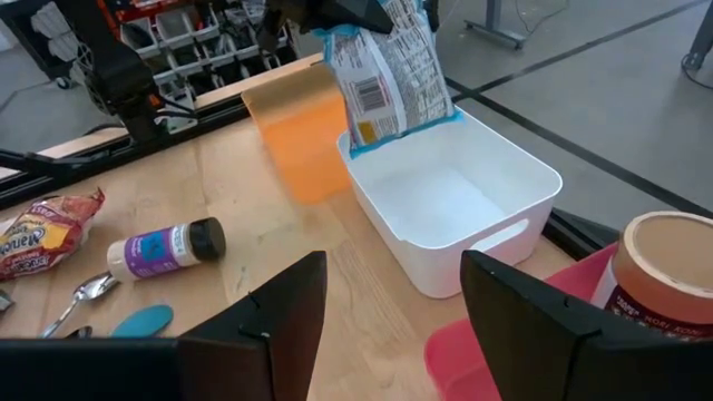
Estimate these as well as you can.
Input: If the robot exchanged the positions of the ramen packet at (x=389, y=72) and the lidded jar, would the ramen packet at (x=389, y=72) appear on the right or left of the lidded jar?
a: left
b: right
Output: b
Input: If this picture were rotated 90 degrees counterclockwise, which of the lidded jar or the ramen packet at (x=389, y=72) would be further left?
a: the ramen packet
b: the lidded jar
Output: a
Input: If a pointer landed on the lidded jar when it was meant for the ramen packet at (x=389, y=72), which direction would correct it, left or right?
a: left
b: right
Output: a
Input: Moving straight at a fixed speed, which of the lidded jar or the ramen packet at (x=389, y=72) would take the camera more seconds to touch?
a: the lidded jar
b: the ramen packet
Output: b
Input: To focus on the lidded jar instead of the ramen packet at (x=389, y=72), should a photographer set the lens farther or nearer?
a: farther
b: nearer
Output: b
Input: After mirroring the image left-to-right, which would appear higher, the lidded jar or the ramen packet at (x=389, y=72)?
a: the lidded jar
b: the ramen packet
Output: b
